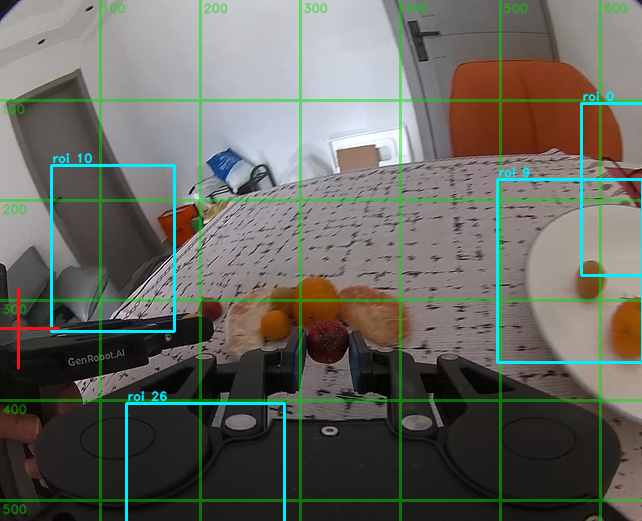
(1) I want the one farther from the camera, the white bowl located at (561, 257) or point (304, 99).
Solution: Point (304, 99)
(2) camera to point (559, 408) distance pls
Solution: 0.05 m
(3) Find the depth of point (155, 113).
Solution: 1.83 m
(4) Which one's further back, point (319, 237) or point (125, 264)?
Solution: Point (125, 264)
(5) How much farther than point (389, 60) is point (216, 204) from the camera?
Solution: 0.76 m
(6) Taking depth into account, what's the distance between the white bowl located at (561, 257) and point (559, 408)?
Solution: 0.18 m
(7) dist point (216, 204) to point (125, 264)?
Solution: 1.13 m
